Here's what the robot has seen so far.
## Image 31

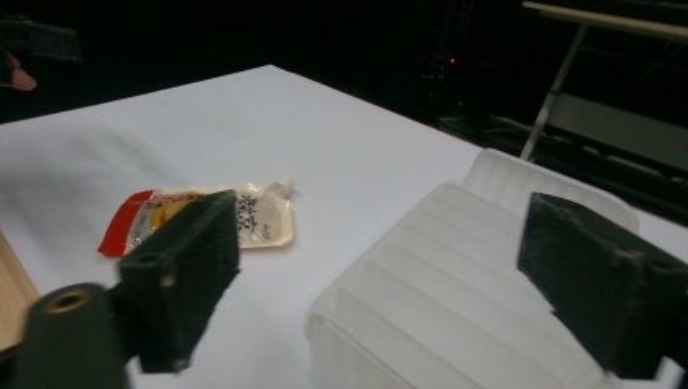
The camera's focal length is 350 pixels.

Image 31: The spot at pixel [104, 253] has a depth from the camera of 30 cm.
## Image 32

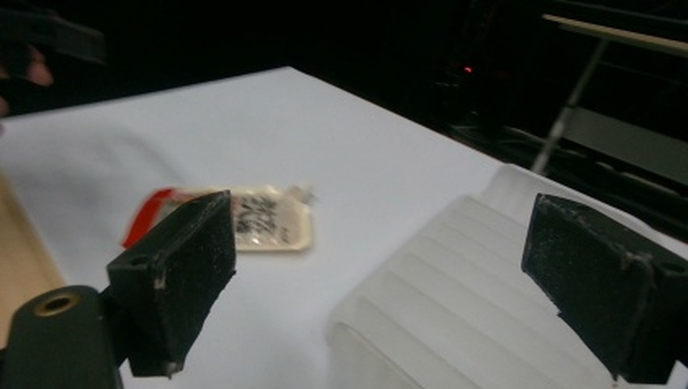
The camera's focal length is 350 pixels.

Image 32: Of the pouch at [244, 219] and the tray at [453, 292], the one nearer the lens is the tray.
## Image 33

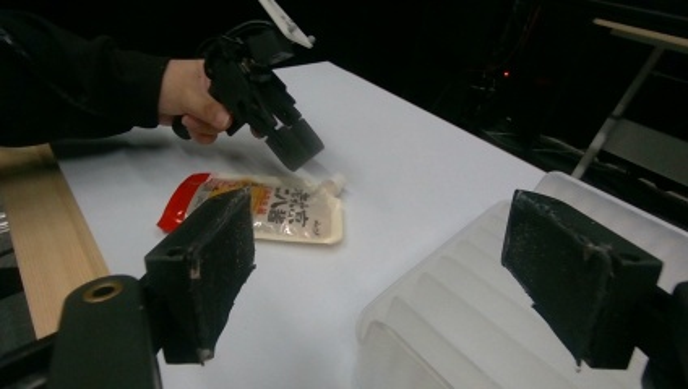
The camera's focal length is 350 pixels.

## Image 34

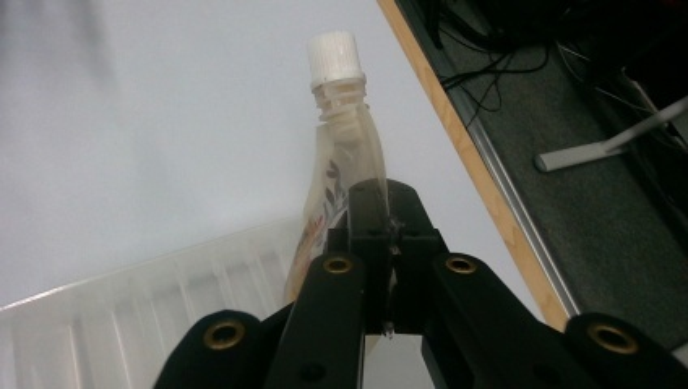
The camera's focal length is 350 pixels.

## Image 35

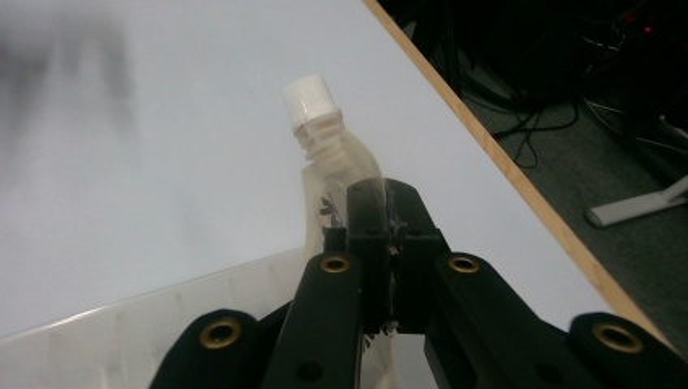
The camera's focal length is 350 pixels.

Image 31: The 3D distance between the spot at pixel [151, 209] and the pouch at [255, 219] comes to 10 cm.
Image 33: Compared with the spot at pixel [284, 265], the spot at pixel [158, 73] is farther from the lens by 5 cm.
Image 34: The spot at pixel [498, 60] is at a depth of 152 cm.
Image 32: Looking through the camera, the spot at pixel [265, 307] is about 28 cm away.
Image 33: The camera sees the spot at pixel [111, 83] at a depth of 33 cm.
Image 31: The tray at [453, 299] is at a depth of 23 cm.
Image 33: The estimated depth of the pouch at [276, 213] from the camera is 32 cm.
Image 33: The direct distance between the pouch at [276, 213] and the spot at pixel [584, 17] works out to 214 cm.
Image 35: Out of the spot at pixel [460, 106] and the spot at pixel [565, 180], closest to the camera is the spot at pixel [460, 106].
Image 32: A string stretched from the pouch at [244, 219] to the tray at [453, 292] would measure 19 cm.
